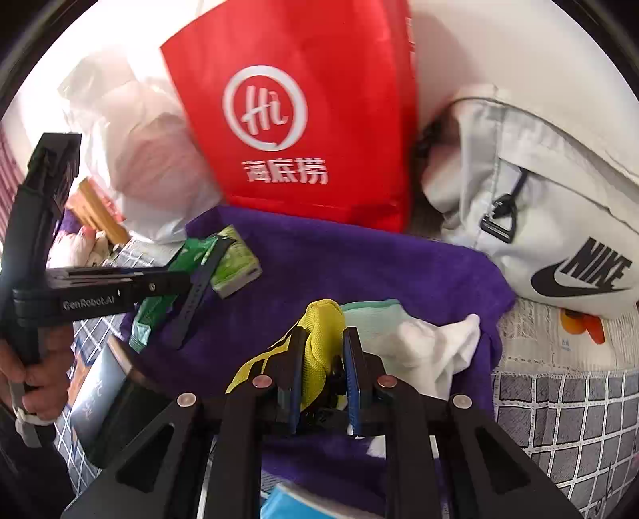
1. Find the distance between the point at (521, 374) and the camera. Report lengths in cm.
13.6 cm
2. Check whether the distance from the camera to the point at (343, 316) exceeds 5.8 cm. (yes/no)
yes
3. Looking at this photo, would you say the point at (525, 362) is nearer to the camera than the point at (142, 167)? (yes/no)
yes
4. Of the point at (508, 260) and the point at (274, 403), which sits deeper in the scene?
the point at (508, 260)
5. Calculate the distance from the point at (274, 403) to the point at (326, 174). Report lengths in cm.
18.8 cm
6. Next, the distance between the point at (142, 167) and the point at (343, 316). Report lengths in cm.
30.0 cm
7. Can you estimate how far the point at (525, 362) is from the point at (521, 374) in cm?
1.3 cm
8. Is the gap between the camera and the point at (326, 174) smaller than 9 cm? (yes/no)
no
